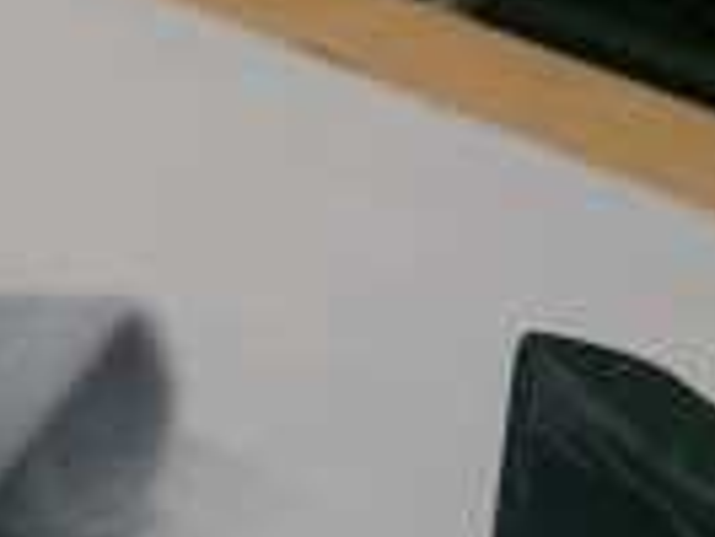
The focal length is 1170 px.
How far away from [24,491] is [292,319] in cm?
9.5

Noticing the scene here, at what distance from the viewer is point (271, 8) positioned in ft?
1.48

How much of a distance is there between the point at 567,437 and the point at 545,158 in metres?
0.30

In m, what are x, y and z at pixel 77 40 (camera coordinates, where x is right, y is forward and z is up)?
(-0.089, 0.368, 0.073)

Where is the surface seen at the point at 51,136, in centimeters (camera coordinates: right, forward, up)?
(-8.8, 32.9, 3.8)

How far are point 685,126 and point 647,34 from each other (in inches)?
61.11

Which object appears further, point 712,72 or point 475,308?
point 712,72

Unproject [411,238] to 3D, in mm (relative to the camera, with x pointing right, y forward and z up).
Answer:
(13, 339, 8)

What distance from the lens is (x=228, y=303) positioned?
29.9 cm

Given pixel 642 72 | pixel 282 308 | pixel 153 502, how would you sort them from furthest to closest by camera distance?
pixel 642 72 > pixel 282 308 > pixel 153 502

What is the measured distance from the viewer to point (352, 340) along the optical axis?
0.990 feet

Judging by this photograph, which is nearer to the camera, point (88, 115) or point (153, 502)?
point (153, 502)

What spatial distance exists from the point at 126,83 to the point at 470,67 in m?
0.15

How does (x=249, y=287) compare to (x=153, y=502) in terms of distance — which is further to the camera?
(x=249, y=287)

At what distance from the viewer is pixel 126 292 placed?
11.46 inches

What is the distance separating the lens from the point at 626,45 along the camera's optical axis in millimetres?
1910

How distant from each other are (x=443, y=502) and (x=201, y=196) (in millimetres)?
112

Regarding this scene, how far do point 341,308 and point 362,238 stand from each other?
31mm

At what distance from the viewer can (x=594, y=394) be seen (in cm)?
9.3

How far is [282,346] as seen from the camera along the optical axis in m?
0.29

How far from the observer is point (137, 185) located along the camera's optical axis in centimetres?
32.4

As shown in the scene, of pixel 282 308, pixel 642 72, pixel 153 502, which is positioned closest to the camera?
pixel 153 502

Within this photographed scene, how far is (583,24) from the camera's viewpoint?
6.328 ft
